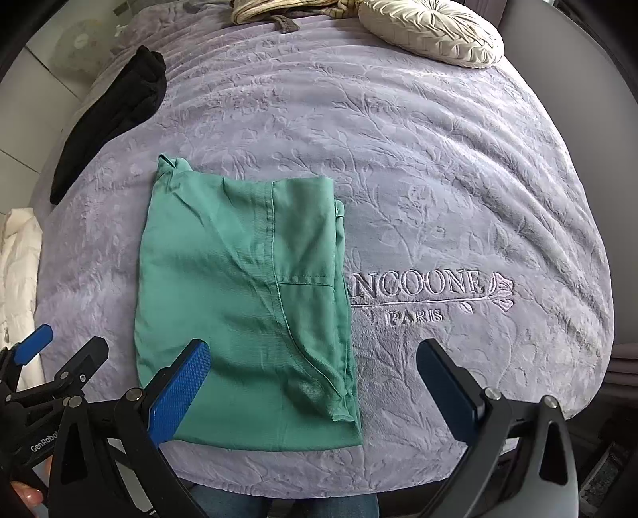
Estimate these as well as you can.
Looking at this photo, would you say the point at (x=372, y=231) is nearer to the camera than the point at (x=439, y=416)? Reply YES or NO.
NO.
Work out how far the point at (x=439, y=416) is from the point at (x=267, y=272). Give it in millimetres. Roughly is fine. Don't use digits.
Two hundred nineteen millimetres.
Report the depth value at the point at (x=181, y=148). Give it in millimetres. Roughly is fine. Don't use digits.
Three hundred fourteen millimetres.
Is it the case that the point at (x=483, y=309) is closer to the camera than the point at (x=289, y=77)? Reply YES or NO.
YES.
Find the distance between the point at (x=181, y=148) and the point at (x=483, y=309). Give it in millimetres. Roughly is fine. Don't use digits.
Four hundred sixty-five millimetres.
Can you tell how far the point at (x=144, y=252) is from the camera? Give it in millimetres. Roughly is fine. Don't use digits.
Two hundred forty-three millimetres.
